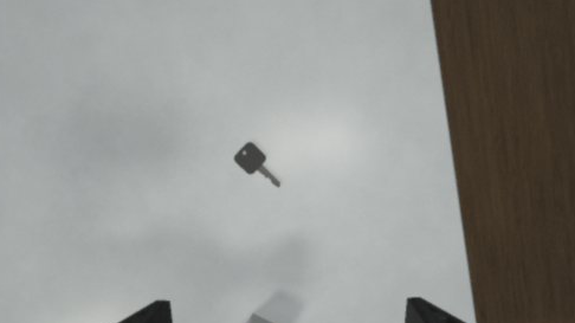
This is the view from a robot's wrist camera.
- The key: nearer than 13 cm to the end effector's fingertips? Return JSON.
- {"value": false}
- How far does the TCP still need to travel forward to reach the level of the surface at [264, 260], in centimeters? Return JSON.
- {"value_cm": 21.4}
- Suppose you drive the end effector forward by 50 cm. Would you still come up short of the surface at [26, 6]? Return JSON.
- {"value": false}
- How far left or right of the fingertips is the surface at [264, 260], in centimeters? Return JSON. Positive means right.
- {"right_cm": -2.7}
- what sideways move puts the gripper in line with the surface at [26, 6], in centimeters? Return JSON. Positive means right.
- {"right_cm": -25.2}
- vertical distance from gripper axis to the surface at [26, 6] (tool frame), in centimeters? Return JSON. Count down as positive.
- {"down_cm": -18.9}
